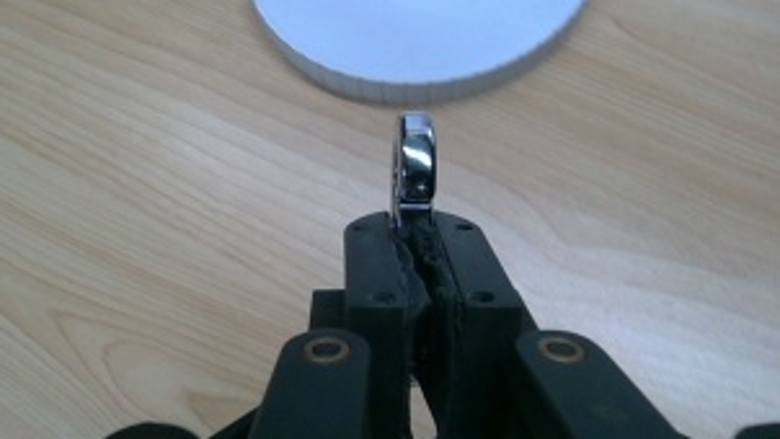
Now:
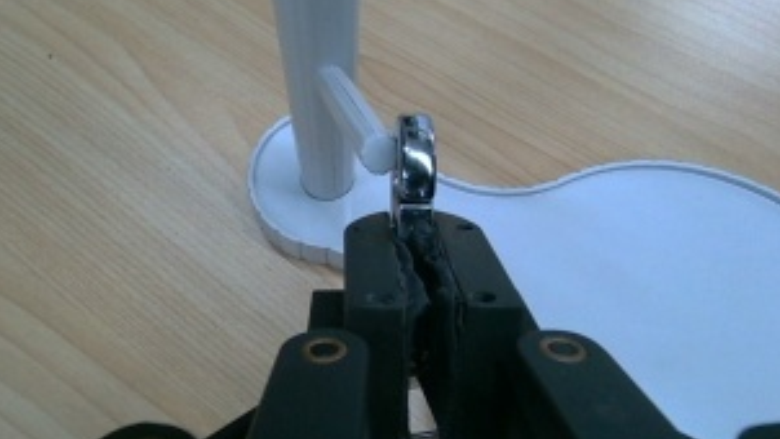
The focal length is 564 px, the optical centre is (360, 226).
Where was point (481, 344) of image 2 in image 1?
on the gripper
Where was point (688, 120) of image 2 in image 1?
out of view
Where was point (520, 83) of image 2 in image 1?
out of view
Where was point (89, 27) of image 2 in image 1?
out of view
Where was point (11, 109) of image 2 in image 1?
out of view
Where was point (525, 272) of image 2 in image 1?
out of view
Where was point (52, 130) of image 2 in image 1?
out of view
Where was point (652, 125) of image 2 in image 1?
out of view
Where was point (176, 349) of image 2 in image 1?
out of view
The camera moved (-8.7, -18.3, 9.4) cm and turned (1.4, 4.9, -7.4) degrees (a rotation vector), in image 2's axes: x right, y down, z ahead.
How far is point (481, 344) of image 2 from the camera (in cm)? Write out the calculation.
Same point in image 1: it moves with the camera, so can't triangulate
Estimated depth ≈ 7.8 cm
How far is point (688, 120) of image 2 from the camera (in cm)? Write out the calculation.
Same point in image 1: out of view, so can't triangulate
Estimated depth ≈ 23.5 cm
